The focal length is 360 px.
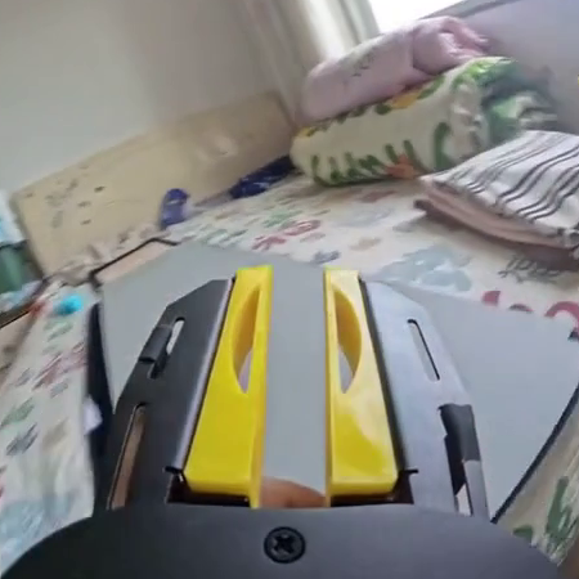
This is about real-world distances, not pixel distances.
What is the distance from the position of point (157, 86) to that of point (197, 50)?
0.542m

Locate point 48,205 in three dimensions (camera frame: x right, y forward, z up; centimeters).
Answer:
(-212.5, 271.0, 70.3)

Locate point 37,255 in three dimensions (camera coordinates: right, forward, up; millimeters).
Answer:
(-2204, 2716, 262)

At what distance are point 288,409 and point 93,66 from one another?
3482 mm

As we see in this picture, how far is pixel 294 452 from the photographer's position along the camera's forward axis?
0.481m

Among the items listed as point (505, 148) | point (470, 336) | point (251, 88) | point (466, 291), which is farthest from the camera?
point (251, 88)

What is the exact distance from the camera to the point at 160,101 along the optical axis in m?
2.962

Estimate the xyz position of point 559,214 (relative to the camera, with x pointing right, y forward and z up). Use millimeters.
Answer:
(618, 679, 162)

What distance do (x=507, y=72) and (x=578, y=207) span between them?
1.048 meters

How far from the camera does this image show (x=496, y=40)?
5.010 feet

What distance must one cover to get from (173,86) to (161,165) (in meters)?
0.771

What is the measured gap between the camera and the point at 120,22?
2581 millimetres

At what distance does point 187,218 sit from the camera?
305.7cm

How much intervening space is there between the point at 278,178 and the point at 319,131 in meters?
1.016

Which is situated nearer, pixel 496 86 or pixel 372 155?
pixel 496 86

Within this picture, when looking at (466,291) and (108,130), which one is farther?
(108,130)

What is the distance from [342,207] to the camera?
5.217 ft

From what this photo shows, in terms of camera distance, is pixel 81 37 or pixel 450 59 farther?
pixel 81 37

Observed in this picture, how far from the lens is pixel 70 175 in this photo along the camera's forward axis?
9.065ft

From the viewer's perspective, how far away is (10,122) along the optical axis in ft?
7.894

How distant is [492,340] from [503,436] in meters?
0.182

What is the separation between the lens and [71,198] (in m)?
2.792

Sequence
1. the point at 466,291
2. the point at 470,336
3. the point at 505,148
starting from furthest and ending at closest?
the point at 505,148 > the point at 466,291 > the point at 470,336
